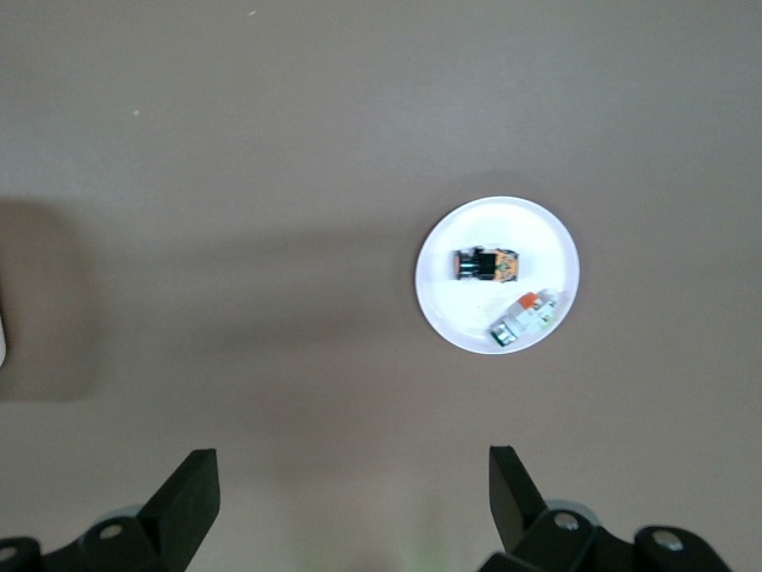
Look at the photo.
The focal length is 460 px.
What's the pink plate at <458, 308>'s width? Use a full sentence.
The true width of the pink plate at <458, 308> is 0.188 m.
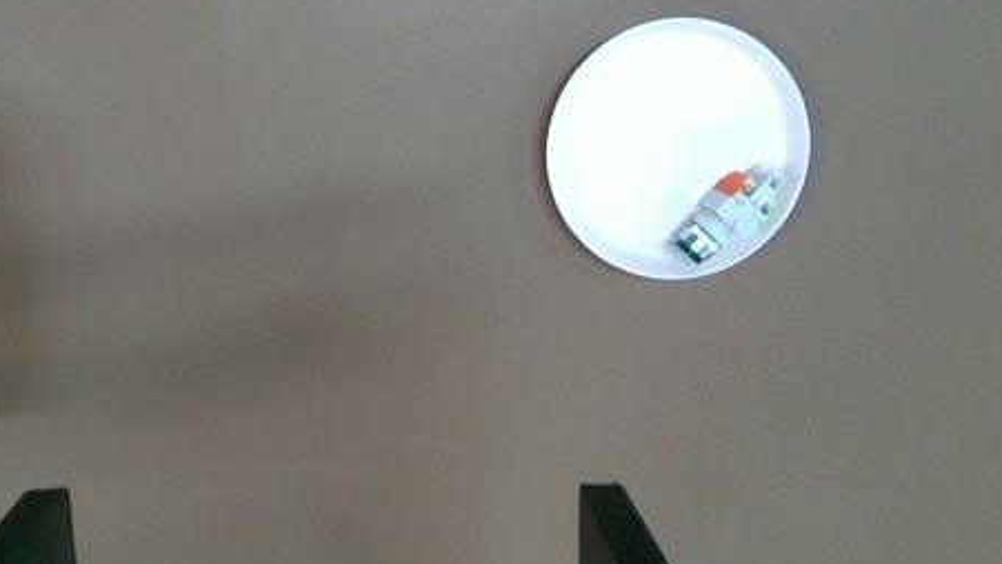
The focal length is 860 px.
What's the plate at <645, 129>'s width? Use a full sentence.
The true width of the plate at <645, 129> is 0.186 m.
